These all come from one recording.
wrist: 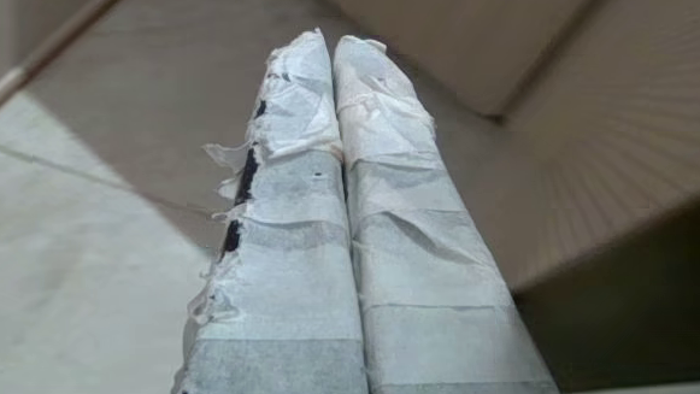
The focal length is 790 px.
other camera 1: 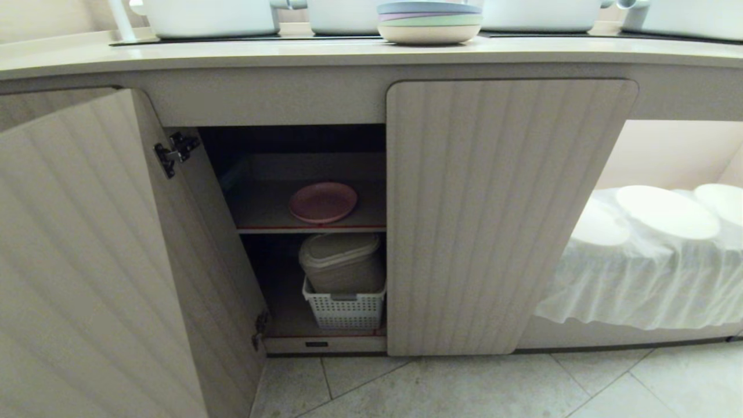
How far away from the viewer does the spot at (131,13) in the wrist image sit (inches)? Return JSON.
{"value_in": 36.4}
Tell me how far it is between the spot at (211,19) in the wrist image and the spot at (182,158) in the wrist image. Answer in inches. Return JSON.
{"value_in": 7.1}
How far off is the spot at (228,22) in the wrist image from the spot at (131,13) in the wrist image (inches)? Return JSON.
{"value_in": 4.7}
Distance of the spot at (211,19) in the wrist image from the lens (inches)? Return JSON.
{"value_in": 36.7}
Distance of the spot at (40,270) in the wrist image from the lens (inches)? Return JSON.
{"value_in": 33.0}
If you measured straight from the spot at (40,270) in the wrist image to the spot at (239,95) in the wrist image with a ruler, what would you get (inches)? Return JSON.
{"value_in": 11.8}
